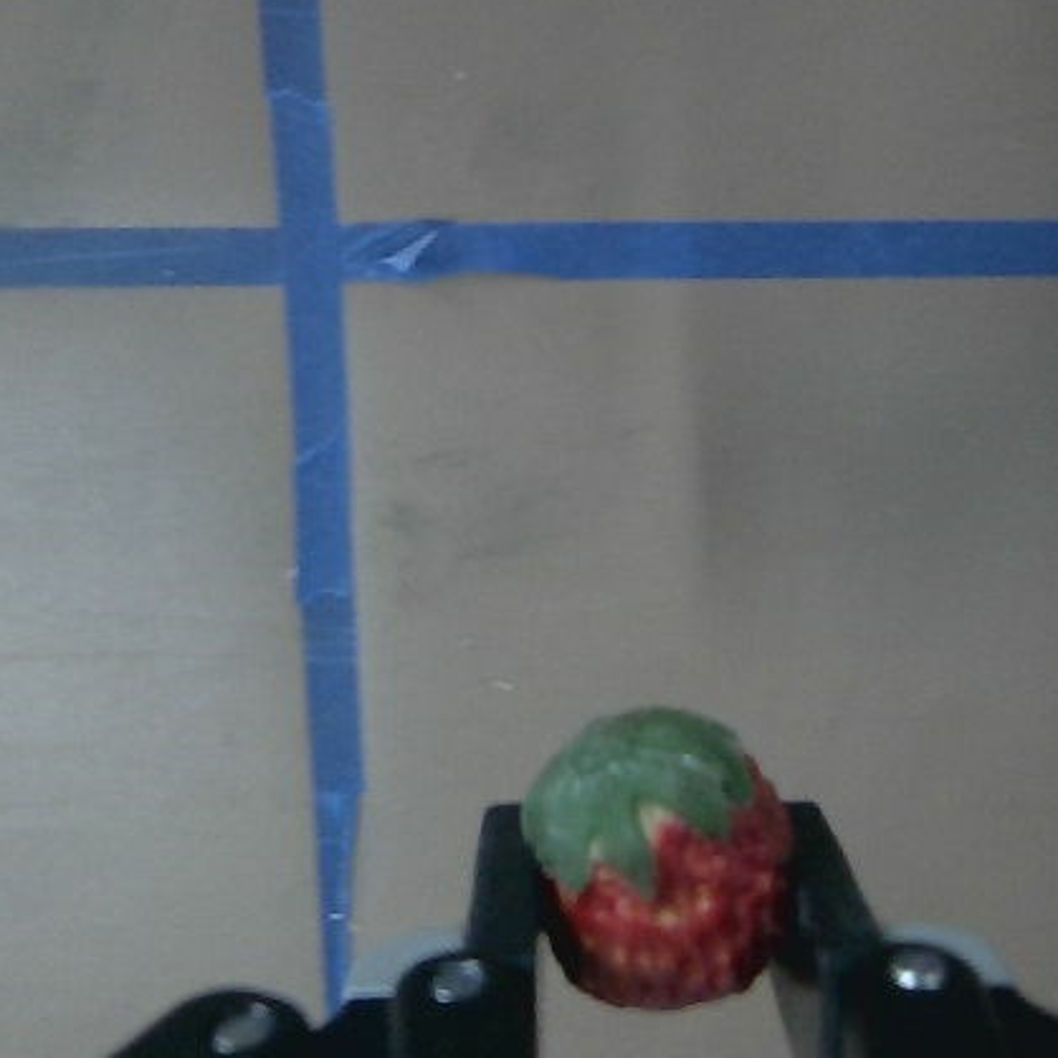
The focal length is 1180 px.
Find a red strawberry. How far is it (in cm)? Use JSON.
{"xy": [656, 828], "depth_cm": 12.6}
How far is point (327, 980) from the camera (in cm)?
23.4
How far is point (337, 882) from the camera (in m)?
0.229
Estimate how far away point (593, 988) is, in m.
0.128
